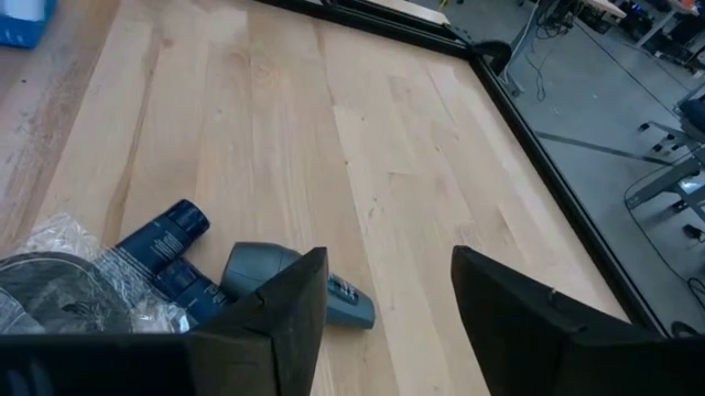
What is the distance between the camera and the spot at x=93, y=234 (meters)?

approximately 0.235 m

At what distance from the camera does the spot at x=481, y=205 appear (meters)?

approximately 0.412 m

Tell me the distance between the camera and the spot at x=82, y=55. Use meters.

approximately 0.327 m

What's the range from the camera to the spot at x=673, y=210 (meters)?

approximately 2.567 m

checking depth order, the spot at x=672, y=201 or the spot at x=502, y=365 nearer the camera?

the spot at x=502, y=365

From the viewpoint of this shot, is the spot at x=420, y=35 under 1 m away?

yes

